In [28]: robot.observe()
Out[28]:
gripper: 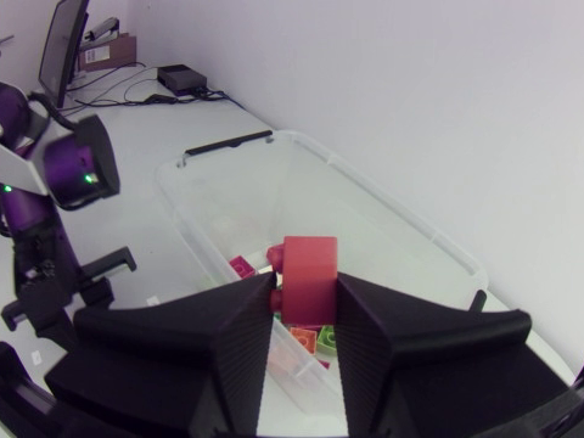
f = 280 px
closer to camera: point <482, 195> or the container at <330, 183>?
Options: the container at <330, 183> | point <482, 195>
the container at <330, 183>
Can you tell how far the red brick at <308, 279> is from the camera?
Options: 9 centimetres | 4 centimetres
9 centimetres
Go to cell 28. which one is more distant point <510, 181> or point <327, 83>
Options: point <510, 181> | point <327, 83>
point <327, 83>
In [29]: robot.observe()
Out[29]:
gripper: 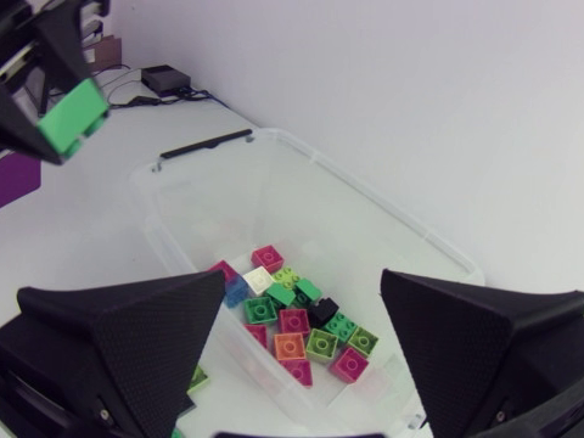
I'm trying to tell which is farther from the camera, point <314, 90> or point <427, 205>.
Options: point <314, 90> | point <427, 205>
point <314, 90>
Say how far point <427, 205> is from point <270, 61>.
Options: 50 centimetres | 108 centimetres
50 centimetres
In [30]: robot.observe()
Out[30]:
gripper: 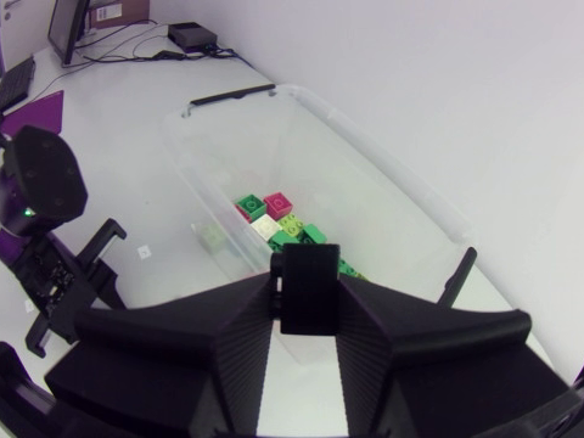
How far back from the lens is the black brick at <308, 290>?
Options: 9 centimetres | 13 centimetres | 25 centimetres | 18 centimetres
9 centimetres
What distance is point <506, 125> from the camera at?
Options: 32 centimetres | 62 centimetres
32 centimetres
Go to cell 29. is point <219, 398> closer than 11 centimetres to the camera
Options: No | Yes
No
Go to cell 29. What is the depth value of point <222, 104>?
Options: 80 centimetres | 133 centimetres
80 centimetres
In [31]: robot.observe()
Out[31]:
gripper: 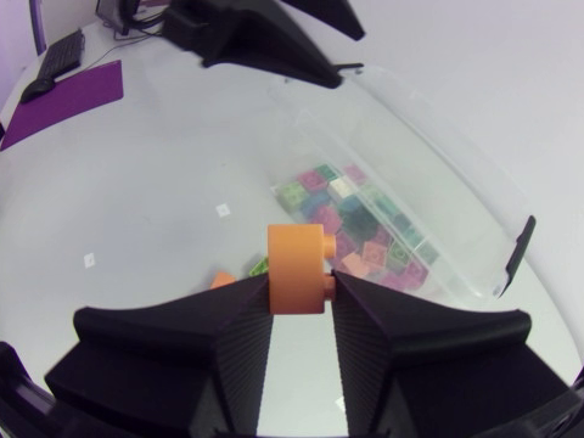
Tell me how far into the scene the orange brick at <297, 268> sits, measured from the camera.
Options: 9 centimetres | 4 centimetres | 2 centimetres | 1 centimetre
9 centimetres
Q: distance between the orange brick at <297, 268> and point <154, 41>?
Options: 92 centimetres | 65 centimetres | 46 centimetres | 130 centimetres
92 centimetres
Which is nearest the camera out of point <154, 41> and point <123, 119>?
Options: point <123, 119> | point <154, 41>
point <123, 119>
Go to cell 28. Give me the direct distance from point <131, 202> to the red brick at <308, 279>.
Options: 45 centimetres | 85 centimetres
45 centimetres
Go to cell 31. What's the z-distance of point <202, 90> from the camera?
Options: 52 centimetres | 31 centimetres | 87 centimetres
52 centimetres
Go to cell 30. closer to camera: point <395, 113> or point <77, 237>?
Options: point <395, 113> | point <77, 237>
point <77, 237>
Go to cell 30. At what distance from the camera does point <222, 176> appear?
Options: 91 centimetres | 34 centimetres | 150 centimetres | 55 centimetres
34 centimetres
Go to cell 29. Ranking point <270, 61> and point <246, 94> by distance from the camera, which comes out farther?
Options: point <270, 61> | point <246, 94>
point <246, 94>
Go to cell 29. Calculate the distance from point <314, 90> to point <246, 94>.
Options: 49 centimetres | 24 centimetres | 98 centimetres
24 centimetres
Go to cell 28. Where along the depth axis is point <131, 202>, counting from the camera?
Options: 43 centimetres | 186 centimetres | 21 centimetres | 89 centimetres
43 centimetres
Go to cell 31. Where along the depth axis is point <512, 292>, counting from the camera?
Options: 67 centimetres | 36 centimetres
36 centimetres
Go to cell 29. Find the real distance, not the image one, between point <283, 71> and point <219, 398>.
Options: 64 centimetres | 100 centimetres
64 centimetres
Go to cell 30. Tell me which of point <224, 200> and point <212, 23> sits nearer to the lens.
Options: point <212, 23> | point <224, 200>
point <224, 200>
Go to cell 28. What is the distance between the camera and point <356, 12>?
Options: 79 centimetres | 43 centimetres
43 centimetres
